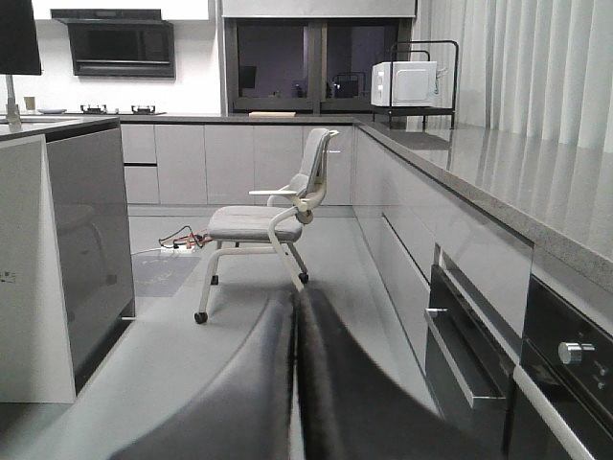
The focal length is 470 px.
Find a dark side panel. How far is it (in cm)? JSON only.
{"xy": [91, 241], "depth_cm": 175.6}
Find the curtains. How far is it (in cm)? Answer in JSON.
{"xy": [517, 67], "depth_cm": 233.5}
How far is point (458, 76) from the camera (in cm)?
322.7
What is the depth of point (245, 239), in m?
2.152
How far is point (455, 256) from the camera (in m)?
1.241
